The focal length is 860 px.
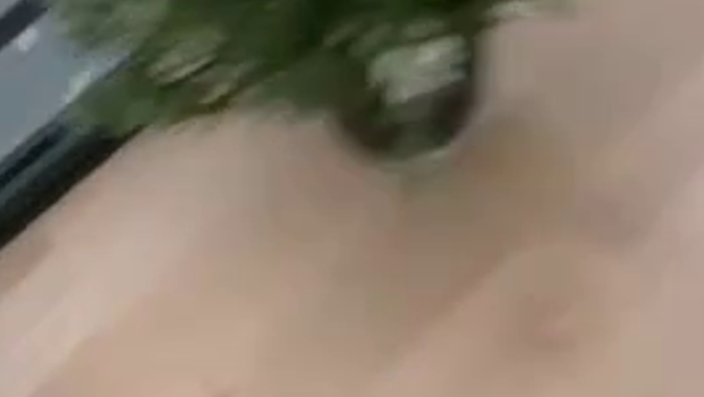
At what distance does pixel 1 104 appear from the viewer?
161.2 cm

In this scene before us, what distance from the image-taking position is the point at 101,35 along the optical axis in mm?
244

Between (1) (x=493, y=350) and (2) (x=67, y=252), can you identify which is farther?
(2) (x=67, y=252)

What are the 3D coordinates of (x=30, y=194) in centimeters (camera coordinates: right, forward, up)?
(-13.6, 37.0, 0.1)

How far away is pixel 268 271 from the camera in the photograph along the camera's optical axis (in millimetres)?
340

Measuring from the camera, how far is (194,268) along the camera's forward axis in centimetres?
34.7

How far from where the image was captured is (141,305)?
342 mm

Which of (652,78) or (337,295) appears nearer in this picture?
(337,295)

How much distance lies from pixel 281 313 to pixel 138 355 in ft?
0.192

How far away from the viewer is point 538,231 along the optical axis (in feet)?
1.073

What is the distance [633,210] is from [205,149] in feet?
0.588

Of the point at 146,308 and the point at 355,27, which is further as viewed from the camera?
the point at 146,308

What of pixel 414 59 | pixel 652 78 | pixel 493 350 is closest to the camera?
pixel 414 59

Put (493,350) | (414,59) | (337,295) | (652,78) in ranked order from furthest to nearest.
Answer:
1. (652,78)
2. (337,295)
3. (493,350)
4. (414,59)

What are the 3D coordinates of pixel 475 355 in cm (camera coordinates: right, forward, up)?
(4.5, 30.6, -5.7)

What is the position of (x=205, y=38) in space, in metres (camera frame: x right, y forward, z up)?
(-0.038, 0.229, 0.041)

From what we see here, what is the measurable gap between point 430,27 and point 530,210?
0.407 feet

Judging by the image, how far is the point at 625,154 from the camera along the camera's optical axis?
33.7 centimetres

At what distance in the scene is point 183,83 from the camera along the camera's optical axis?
24.1 cm

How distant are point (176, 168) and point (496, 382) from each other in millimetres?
166

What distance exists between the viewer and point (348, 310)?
0.324 meters

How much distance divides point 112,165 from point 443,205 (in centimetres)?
14.7
